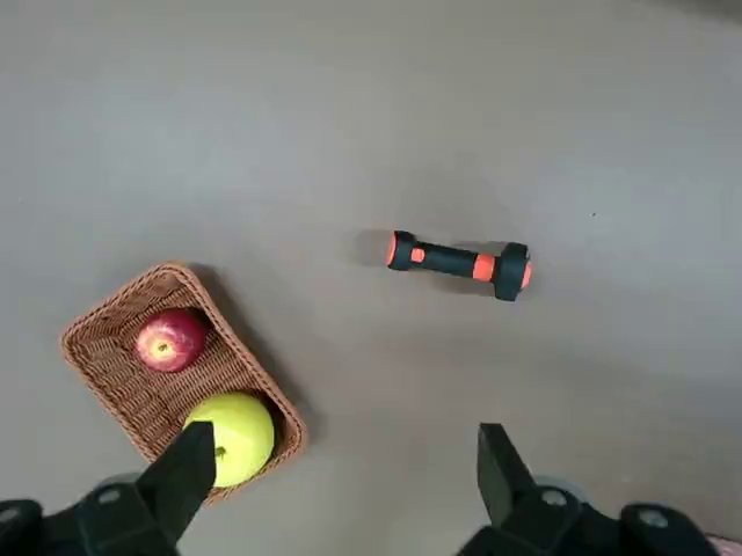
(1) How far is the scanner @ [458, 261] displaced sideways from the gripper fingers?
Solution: 11 cm right, roughly.
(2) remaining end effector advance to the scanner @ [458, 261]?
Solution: The scanner @ [458, 261] is 40 cm ahead.
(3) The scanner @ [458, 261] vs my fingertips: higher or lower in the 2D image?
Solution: In the 2D image, the scanner @ [458, 261] appears higher than the fingertips.
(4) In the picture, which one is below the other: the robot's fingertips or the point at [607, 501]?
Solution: In the picture, the point at [607, 501] is below the robot's fingertips.
